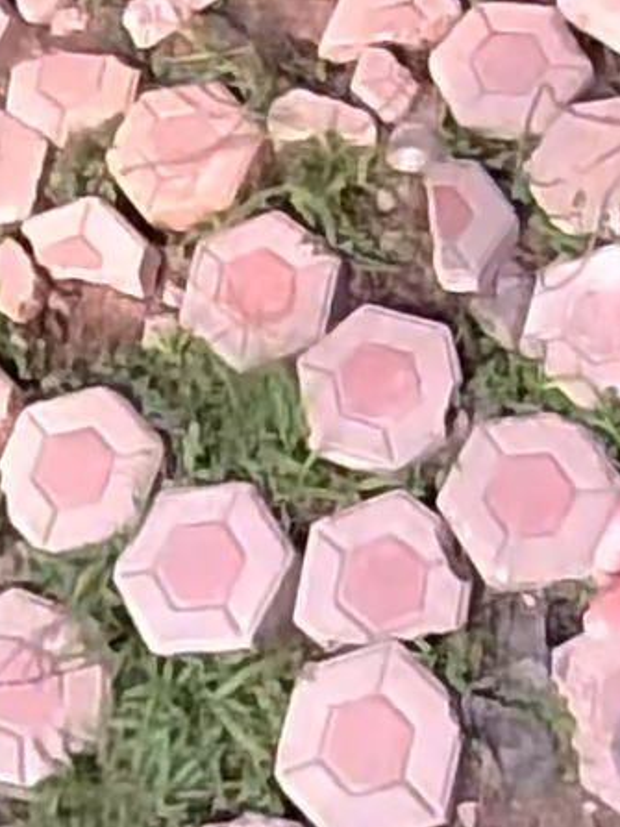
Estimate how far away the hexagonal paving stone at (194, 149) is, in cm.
174.6
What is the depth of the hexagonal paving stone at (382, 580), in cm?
149.4
